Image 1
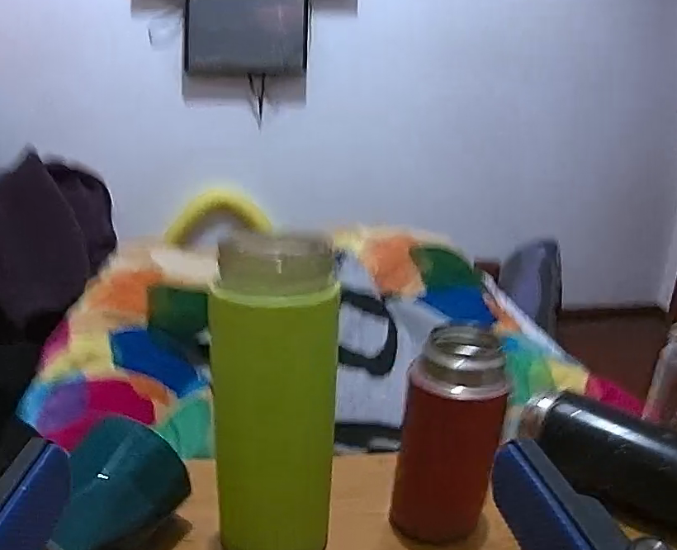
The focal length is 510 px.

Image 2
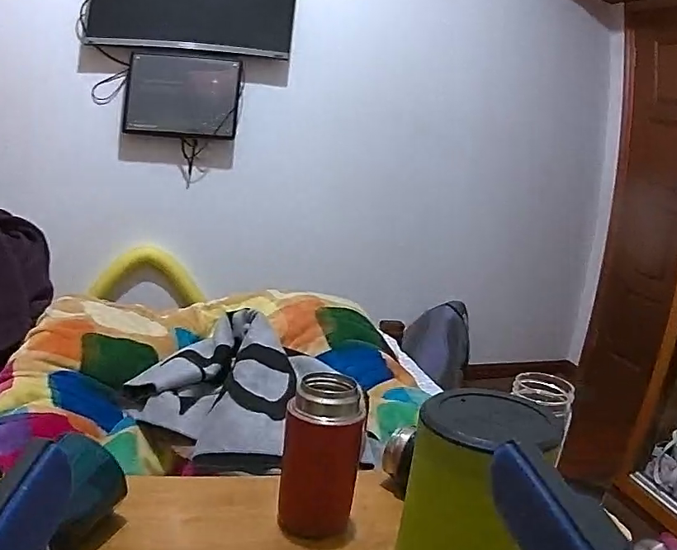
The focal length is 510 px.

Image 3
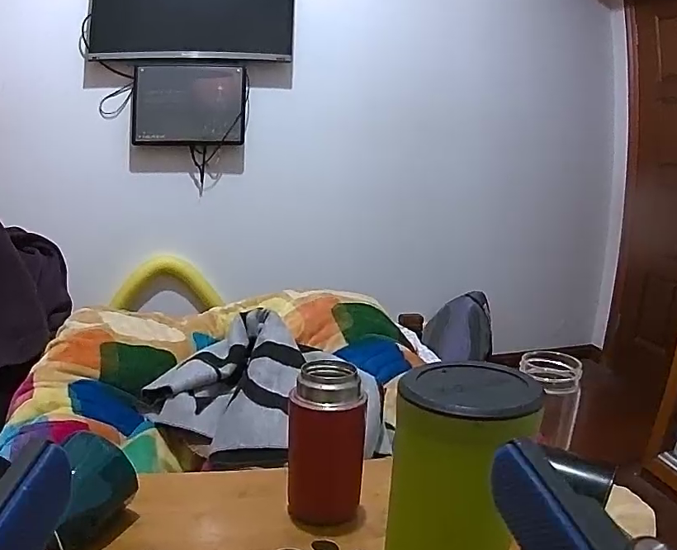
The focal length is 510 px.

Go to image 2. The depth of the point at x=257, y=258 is 194.8 cm.
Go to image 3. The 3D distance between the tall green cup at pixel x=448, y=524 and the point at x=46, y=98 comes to 192.3 cm.
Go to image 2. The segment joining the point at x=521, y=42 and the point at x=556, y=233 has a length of 95.5 cm.
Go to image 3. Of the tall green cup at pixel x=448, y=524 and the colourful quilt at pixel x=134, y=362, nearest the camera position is the tall green cup.
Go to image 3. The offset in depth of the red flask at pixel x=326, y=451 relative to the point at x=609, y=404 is -176.8 cm.
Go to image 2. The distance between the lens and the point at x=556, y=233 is 241.8 cm.
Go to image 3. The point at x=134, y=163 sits 172.6 cm from the camera.
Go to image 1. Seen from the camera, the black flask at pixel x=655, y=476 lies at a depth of 27.5 cm.
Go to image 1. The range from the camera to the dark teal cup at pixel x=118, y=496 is 23.0 cm.
